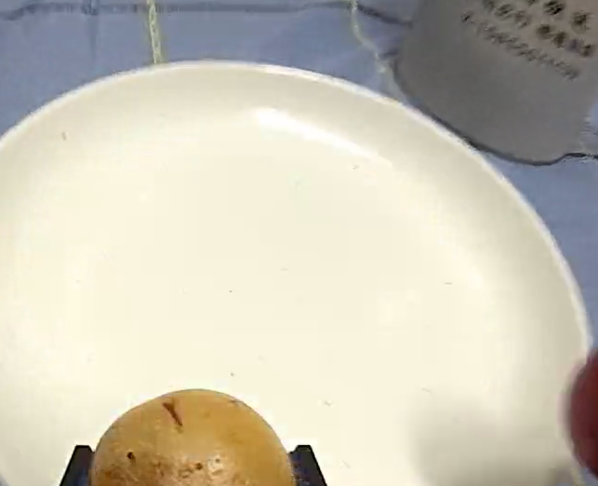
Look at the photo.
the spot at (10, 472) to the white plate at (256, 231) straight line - 15.2 cm
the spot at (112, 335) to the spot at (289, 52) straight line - 25.2 cm
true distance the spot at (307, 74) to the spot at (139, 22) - 15.1 cm
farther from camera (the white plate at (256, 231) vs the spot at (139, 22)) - the spot at (139, 22)
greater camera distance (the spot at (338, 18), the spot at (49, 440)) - the spot at (338, 18)
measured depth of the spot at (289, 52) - 38.1 cm
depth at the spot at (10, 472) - 12.9 cm
